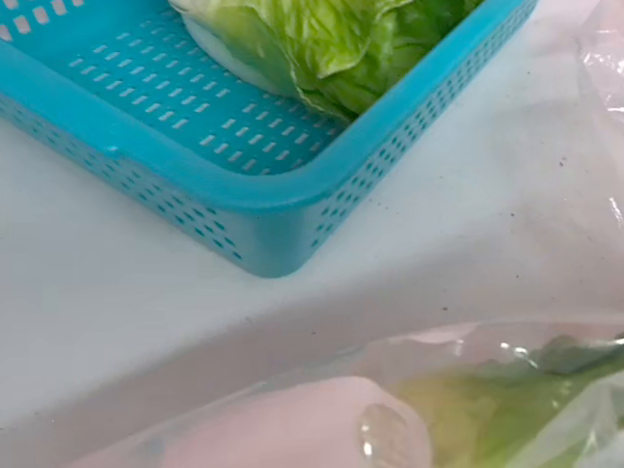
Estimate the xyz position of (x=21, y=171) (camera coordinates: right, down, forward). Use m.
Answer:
(-0.129, -0.031, 0.377)

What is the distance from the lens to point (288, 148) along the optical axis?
0.384 metres

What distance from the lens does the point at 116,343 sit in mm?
321

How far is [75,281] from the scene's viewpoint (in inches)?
13.38

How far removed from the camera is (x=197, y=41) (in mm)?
423

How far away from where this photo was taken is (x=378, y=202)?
362mm

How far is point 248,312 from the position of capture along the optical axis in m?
0.326

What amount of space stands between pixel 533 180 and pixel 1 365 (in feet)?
0.848

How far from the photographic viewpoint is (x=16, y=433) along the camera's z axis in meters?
0.302

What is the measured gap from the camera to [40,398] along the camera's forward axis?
30.9 centimetres

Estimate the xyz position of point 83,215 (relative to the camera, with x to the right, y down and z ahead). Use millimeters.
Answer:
(-98, -10, 361)

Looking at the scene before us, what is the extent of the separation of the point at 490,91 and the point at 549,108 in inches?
1.61

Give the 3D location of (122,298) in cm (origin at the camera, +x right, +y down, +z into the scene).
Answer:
(-7.5, 2.5, 33.4)

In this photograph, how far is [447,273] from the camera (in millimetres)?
334
